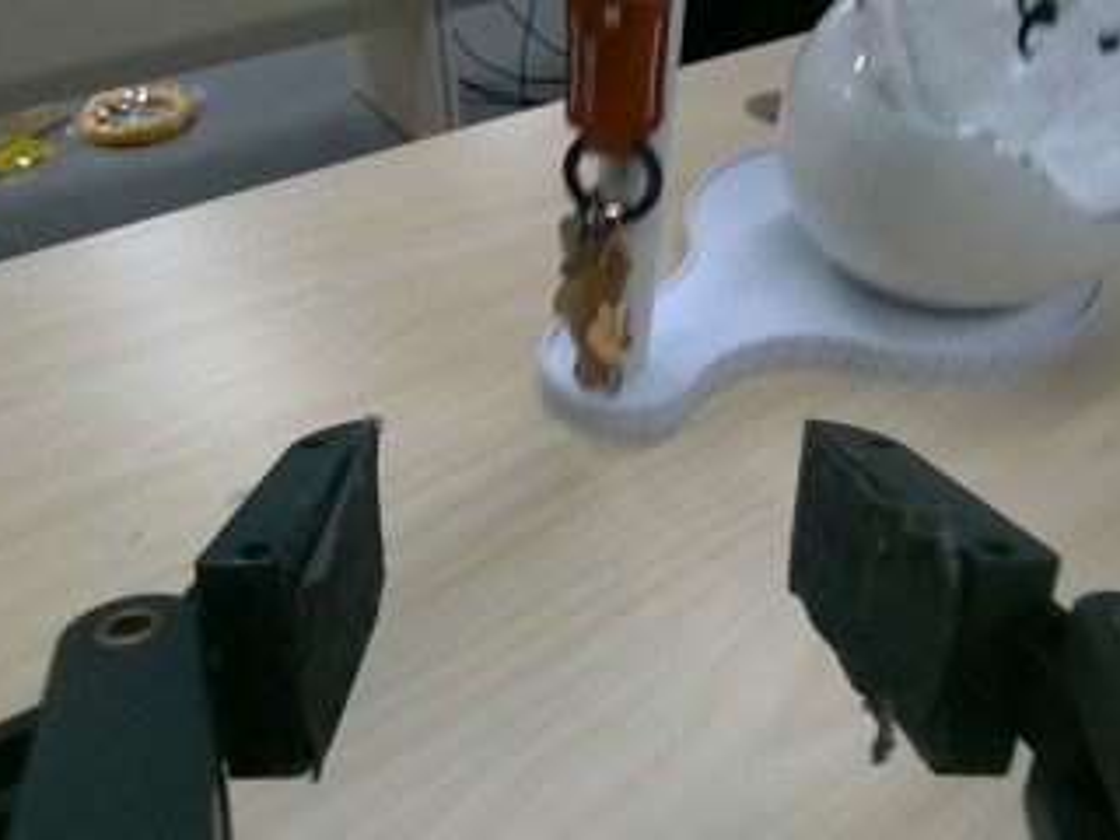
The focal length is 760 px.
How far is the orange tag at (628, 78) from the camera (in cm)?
19.2
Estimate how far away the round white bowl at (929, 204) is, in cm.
25.1
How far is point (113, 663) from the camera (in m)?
0.063
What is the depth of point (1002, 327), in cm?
27.5
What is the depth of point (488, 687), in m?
0.197
